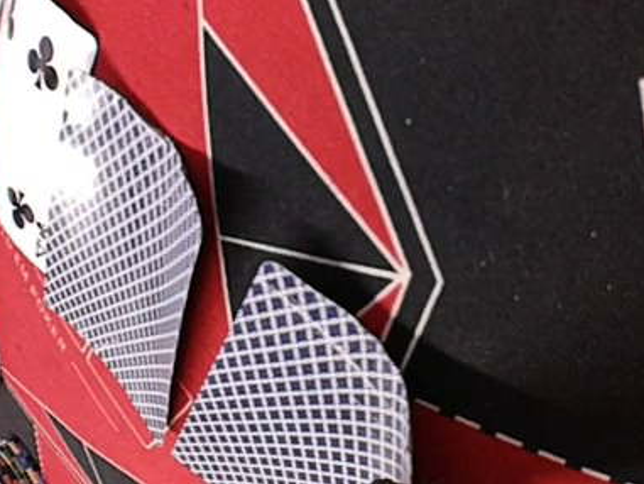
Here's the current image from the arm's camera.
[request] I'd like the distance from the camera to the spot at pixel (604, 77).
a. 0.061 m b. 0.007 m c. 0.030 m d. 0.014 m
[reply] a
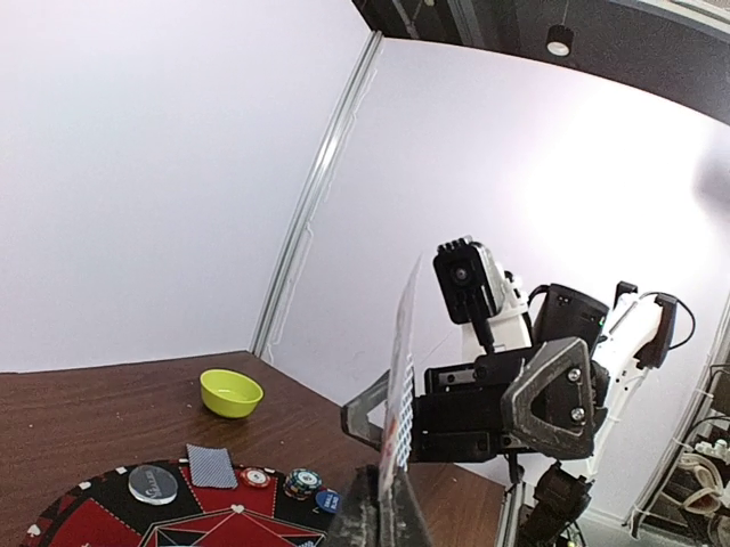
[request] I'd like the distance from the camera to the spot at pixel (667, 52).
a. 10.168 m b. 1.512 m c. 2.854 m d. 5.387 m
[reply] b
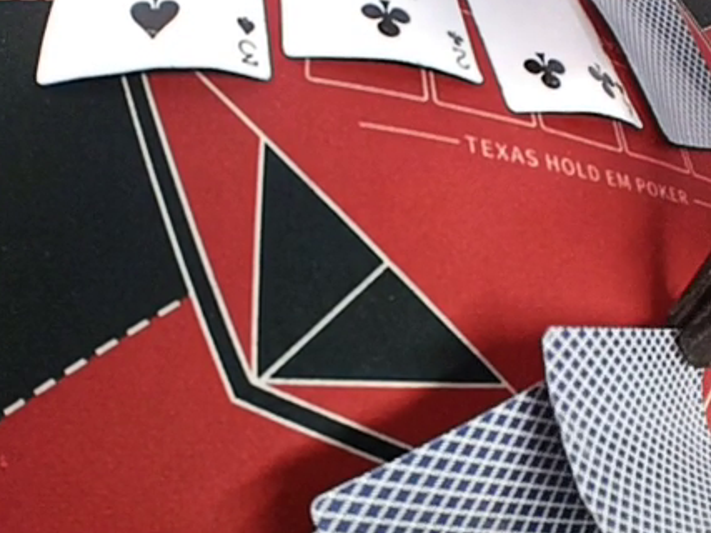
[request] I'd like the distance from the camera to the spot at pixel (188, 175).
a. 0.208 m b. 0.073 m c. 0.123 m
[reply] c
